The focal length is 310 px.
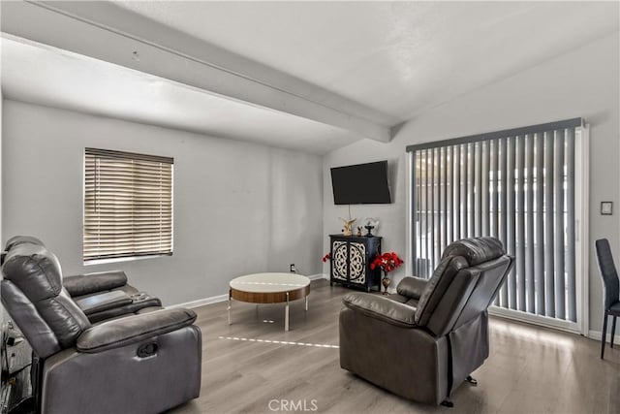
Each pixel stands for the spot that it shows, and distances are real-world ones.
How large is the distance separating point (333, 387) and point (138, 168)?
3137 mm

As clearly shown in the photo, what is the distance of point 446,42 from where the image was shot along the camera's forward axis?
2.73m

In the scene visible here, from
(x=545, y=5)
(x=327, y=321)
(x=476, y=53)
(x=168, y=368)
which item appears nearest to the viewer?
(x=168, y=368)

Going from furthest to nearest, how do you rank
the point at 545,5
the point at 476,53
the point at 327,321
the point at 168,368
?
the point at 327,321 > the point at 476,53 > the point at 545,5 > the point at 168,368

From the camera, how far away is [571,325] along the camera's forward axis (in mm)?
3221

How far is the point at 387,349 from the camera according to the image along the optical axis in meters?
2.08

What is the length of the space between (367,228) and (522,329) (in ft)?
7.59

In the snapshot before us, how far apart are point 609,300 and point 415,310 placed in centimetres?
189

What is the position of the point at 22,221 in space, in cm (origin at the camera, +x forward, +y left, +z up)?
(294, 270, -14)

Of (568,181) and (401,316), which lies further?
(568,181)

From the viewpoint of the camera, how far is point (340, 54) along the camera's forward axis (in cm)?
274

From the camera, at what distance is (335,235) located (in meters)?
5.34

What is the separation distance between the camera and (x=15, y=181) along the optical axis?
2.89 m

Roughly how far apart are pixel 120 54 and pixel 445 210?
386cm

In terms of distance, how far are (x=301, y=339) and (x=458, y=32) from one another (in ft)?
10.2

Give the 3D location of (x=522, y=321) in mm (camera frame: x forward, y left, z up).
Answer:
(3527, -2393, -1286)

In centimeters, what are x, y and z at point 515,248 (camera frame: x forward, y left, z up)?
(359, -235, -48)

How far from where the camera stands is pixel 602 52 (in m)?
3.14

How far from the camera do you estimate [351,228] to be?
211 inches

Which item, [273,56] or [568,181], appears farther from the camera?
[568,181]

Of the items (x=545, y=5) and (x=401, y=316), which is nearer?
(x=401, y=316)

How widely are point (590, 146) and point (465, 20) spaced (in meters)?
1.93

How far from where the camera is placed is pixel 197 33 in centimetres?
226
